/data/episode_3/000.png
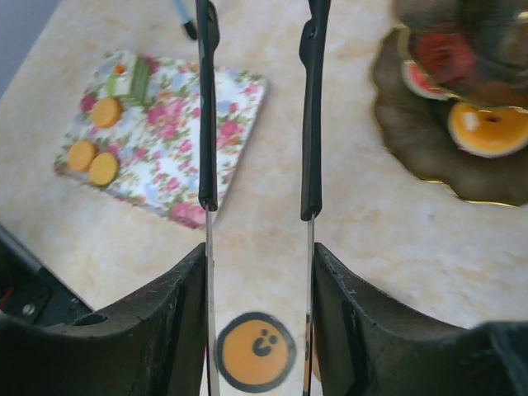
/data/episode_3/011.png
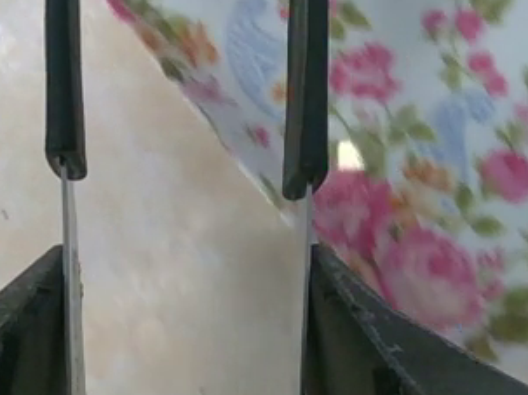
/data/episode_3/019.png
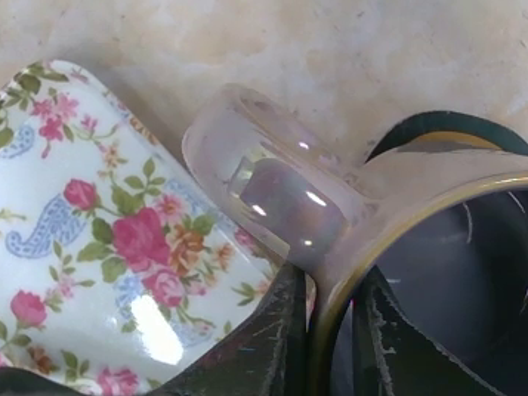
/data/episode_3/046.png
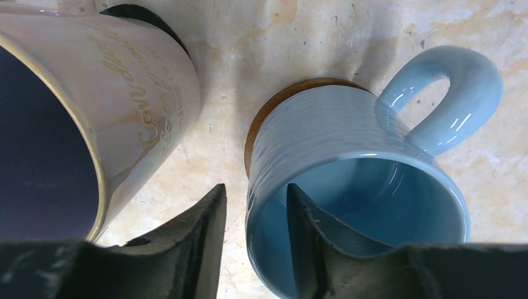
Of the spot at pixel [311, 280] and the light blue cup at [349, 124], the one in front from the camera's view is the spot at pixel [311, 280].
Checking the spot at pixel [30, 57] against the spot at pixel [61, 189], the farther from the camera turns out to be the spot at pixel [61, 189].
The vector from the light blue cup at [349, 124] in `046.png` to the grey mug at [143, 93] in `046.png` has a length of 84 mm.
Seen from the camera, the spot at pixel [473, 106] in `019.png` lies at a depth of 238 mm.
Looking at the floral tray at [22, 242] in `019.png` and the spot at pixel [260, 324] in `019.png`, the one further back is the floral tray at [22, 242] in `019.png`.
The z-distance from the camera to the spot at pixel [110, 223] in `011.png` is 232 mm.
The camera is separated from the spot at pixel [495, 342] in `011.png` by 214 mm.
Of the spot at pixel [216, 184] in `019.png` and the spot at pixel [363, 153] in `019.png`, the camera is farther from the spot at pixel [363, 153] in `019.png`.
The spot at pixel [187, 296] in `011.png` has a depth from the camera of 230 mm.
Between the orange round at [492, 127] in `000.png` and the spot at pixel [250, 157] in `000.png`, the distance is 259 mm.
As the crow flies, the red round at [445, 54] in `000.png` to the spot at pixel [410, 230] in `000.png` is 178 mm.
